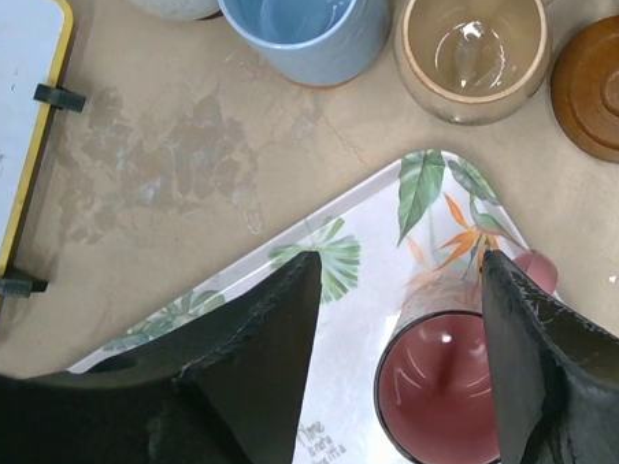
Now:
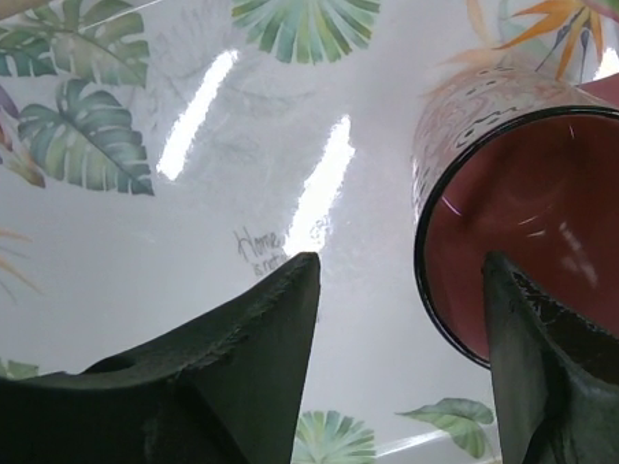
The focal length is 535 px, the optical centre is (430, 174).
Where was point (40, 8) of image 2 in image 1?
[169, 305]
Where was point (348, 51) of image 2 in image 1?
[346, 291]
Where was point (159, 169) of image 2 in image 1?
hidden
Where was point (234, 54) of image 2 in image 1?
hidden
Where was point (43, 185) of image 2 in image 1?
hidden
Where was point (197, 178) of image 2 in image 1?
hidden
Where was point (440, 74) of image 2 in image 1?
[404, 293]
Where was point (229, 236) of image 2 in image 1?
hidden
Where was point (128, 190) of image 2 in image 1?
hidden
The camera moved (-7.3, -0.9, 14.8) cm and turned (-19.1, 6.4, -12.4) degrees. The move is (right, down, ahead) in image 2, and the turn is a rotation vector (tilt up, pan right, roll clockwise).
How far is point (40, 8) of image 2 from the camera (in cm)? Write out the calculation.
Match in image 1: (169, 305)
Lens distortion: small
With the camera's turn undone = (169, 305) rotated by (19.1, -6.4, 12.4) degrees = (89, 59)
Shift in y = 59 - 8 = 51 px
Pixels from centre = 59 - 174 = -115 px
Depth = (focal length * move down - pixels from centre * move ahead) / shift = (535 * (-0.9) - (-115) * 14.8) / 51 = (-481.5 - (-1702)) / 51 = 1220.5 / 51 = 23.9 cm
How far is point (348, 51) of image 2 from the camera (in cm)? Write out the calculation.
Match in image 1: (346, 291)
Lens distortion: small
With the camera's turn undone = (346, 291) rotated by (19.1, -6.4, 12.4) degrees = (280, 85)
Shift in x = 280 - 348 = -68 px
Pixels from centre = 280 - 430 = -150 px
Depth = (focal length * move right - pixels from centre * move ahead) / shift = (535 * (-7.3) - (-150) * 14.8) / (-68) = (-3905.5 - (-2220)) / (-68) = -1685.5 / (-68) = 24.8 cm
